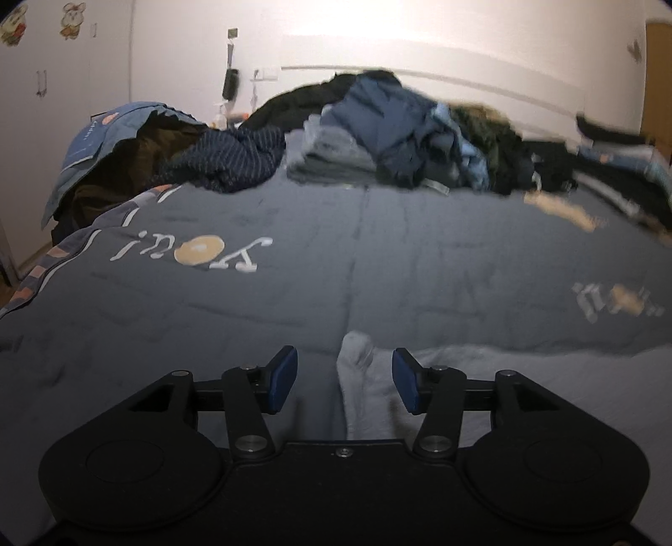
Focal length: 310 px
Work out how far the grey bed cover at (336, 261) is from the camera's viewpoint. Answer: 12.6 in
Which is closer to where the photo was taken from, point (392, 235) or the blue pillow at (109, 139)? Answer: point (392, 235)
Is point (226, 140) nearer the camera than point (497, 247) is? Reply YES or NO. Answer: NO
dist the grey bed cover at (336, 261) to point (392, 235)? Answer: 3.9 in
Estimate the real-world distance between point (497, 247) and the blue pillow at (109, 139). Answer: 33.3 in
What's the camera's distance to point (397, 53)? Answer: 48.9 in
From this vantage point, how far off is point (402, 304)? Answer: 10.5 in
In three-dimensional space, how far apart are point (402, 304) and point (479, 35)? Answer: 65.1 in
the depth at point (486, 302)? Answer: 10.9 in
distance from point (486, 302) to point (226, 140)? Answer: 23.8 in
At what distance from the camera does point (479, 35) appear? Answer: 44.8 in
